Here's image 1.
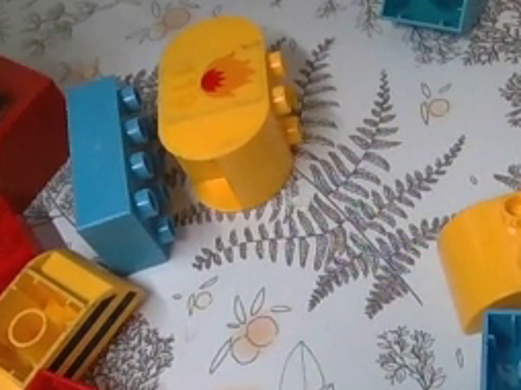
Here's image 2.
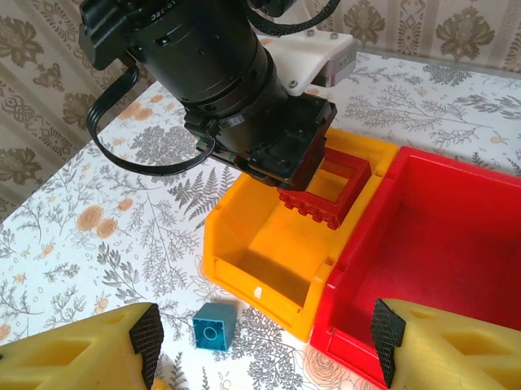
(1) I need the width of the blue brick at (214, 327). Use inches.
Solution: 1.5 inches.
